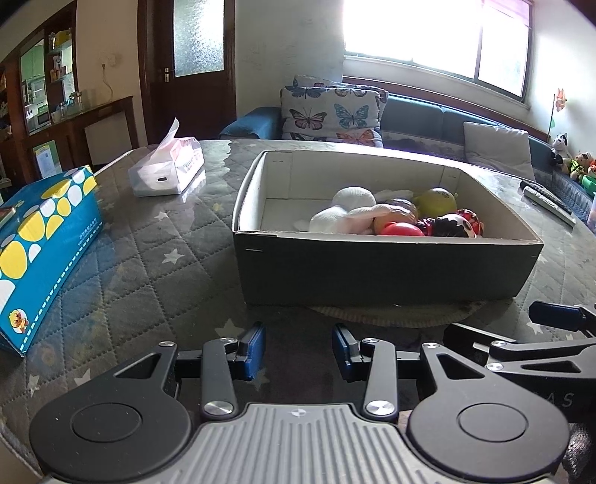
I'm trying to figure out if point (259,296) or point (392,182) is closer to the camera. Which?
point (259,296)
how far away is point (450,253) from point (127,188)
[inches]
roughly 18.7 in
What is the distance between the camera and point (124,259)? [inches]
roughly 10.2 in
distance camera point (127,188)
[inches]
roughly 15.8 in
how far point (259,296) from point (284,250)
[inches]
roughly 1.9 in
